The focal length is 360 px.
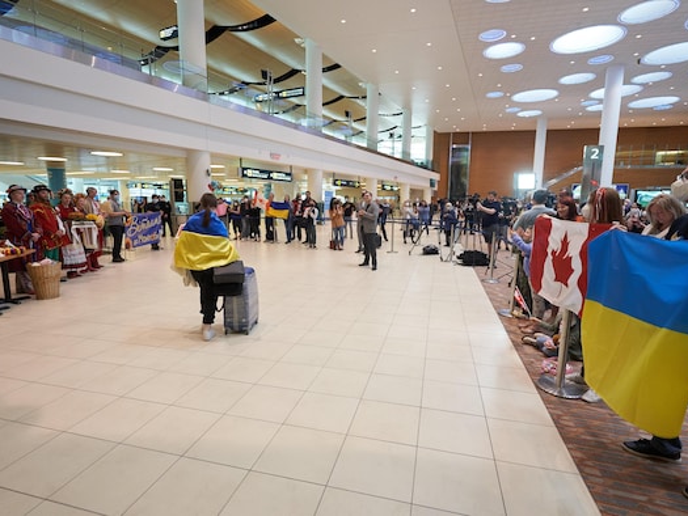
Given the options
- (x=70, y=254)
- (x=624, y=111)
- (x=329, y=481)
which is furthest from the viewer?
(x=624, y=111)

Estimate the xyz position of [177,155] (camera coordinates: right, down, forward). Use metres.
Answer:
(-5.79, -3.58, 12.38)

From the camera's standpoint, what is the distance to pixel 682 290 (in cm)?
179

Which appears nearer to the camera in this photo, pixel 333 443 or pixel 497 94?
pixel 333 443

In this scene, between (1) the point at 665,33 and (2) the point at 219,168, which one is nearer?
(1) the point at 665,33

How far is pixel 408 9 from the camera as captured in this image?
12185 mm

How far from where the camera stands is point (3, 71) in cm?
729

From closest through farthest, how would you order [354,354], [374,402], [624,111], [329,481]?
[329,481] < [374,402] < [354,354] < [624,111]

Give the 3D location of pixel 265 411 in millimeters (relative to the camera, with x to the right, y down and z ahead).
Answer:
(-588, 1152, 2663)

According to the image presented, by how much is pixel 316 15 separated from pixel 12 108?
32.9 ft

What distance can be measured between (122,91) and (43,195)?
5.01m

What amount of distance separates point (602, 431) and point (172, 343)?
4.02 m

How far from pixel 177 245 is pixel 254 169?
13839 mm

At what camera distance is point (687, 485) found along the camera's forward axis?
79.3 inches

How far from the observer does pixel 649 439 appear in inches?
93.6

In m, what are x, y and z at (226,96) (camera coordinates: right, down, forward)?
(-4.47, -6.14, 13.50)

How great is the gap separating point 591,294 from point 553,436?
3.32 feet

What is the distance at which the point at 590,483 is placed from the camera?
2.02 meters

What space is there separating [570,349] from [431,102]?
2461cm

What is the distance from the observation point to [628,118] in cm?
2753

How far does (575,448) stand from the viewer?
2.32m

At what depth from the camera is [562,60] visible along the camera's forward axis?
16011 millimetres

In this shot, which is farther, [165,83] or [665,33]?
[665,33]
